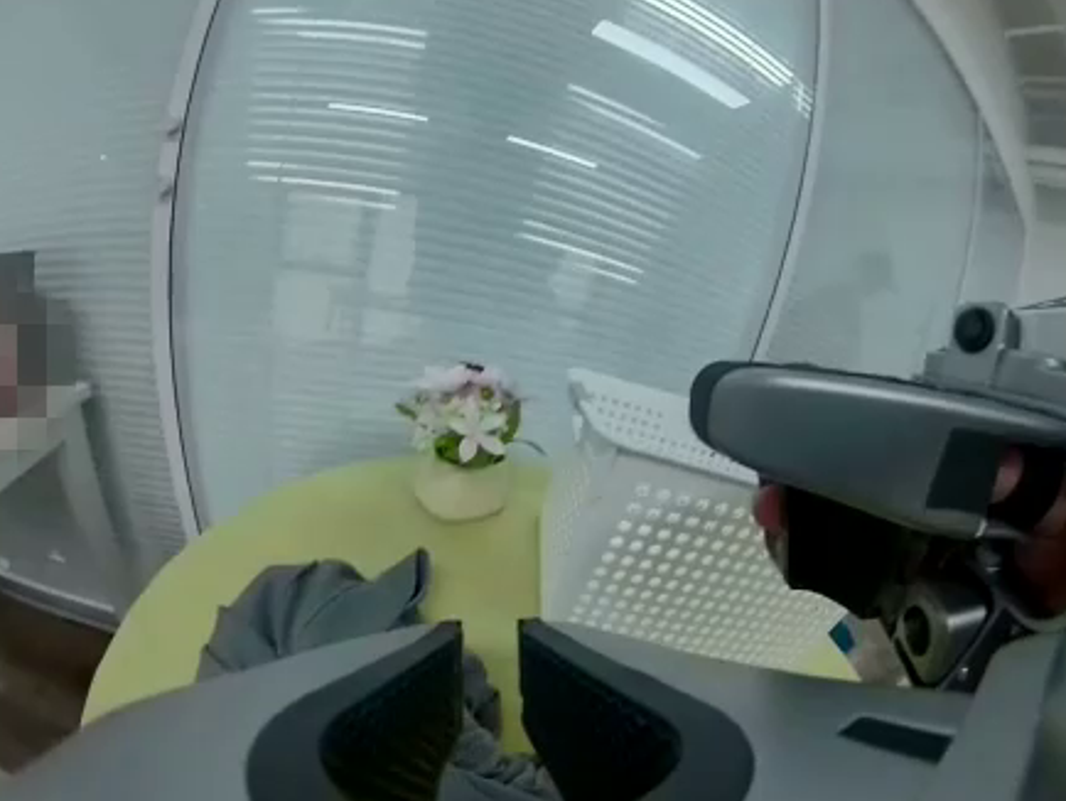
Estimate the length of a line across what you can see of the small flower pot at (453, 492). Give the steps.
True span ≈ 12.6 cm
Edges: (413, 484), (508, 493)
Span in pixels = sqrt((508 - 413)^2 + (493 - 484)^2) = 95 px
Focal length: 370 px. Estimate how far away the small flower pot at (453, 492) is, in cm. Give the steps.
Depth = focal length * true span / span in pixels = 370 * 12.6 / 95 = 49.1 cm
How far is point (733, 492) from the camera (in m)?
0.240
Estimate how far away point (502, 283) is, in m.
0.579
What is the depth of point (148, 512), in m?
0.613
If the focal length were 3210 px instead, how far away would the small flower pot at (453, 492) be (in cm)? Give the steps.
Depth = focal length * true span / span in pixels = 3210 * 12.6 / 95 = 425.7 cm
